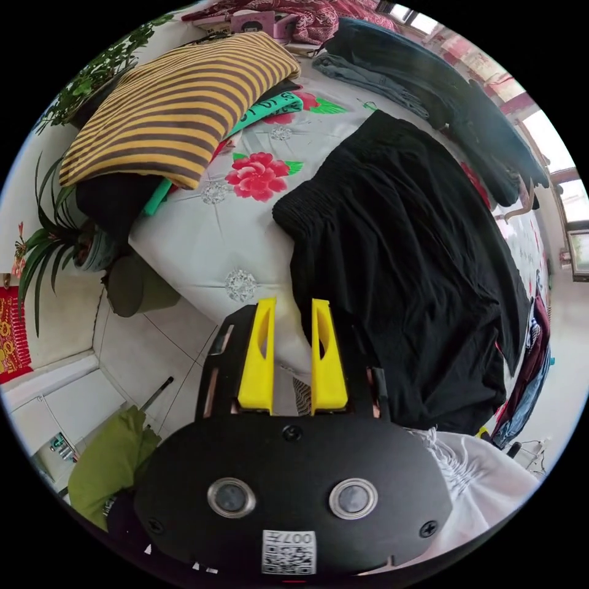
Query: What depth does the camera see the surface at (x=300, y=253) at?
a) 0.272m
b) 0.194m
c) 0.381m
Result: b) 0.194m
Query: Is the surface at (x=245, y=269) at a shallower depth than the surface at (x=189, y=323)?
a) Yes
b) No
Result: a) Yes
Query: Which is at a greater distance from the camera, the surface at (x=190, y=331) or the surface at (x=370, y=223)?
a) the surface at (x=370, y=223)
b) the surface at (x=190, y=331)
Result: b) the surface at (x=190, y=331)
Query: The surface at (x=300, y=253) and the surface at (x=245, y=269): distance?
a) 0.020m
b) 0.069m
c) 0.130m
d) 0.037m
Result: b) 0.069m
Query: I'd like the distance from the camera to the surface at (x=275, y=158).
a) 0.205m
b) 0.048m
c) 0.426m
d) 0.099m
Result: a) 0.205m
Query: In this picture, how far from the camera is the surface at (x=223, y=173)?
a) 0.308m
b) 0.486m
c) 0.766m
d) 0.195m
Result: d) 0.195m
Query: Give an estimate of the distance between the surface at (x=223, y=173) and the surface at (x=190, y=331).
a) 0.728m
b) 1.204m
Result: b) 1.204m
